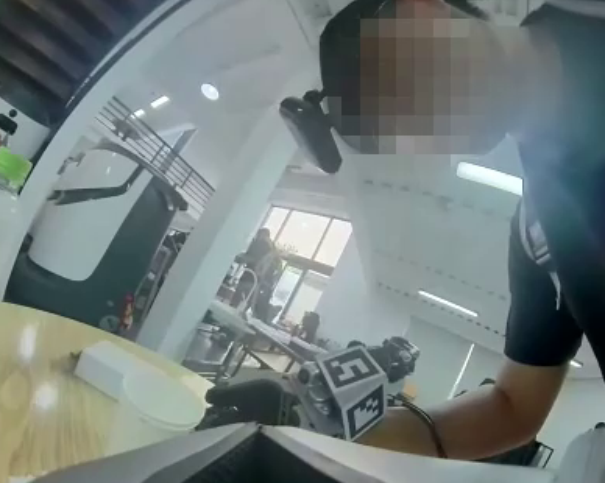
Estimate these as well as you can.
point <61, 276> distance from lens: 3 ft.
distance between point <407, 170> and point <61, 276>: 10 ft.
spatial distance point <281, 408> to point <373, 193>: 11 ft.
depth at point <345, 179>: 10 ft.
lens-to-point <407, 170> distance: 9 ft.
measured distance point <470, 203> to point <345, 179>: 5 ft.
